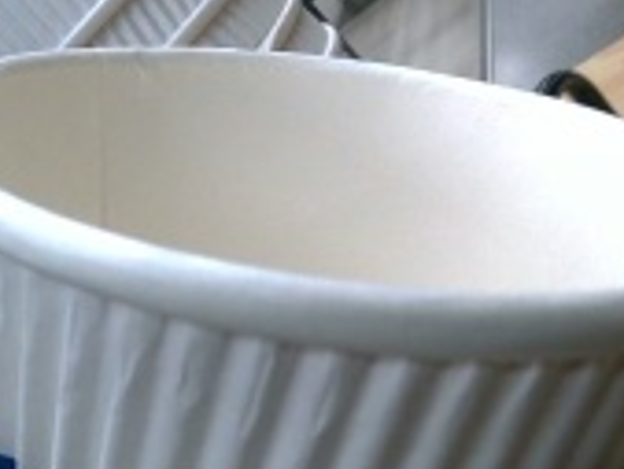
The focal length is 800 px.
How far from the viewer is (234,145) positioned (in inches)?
3.97

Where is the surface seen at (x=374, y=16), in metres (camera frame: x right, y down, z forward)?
(0.238, -0.865, 3.263)

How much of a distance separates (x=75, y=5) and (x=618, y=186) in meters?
0.118

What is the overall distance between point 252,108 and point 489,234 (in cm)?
3.4

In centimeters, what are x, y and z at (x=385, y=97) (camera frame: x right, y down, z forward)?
(0.9, -1.8, 10.8)

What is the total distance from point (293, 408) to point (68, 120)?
52 mm

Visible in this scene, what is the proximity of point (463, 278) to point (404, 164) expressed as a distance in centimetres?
1.7

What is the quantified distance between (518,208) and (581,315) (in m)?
0.054

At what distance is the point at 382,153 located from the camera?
0.108 m

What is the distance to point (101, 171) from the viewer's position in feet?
0.300

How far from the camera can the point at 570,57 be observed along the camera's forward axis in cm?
194.4

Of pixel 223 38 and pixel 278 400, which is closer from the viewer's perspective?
pixel 278 400

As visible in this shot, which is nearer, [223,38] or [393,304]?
[393,304]

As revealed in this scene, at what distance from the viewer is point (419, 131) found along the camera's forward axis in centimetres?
10.7

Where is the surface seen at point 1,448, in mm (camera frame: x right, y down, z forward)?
(-25, 17, 61)

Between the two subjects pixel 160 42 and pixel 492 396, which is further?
pixel 160 42

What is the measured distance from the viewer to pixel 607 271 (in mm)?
93

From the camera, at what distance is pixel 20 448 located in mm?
58

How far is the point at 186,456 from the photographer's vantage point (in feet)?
0.169

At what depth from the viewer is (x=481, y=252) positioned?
10.7 centimetres
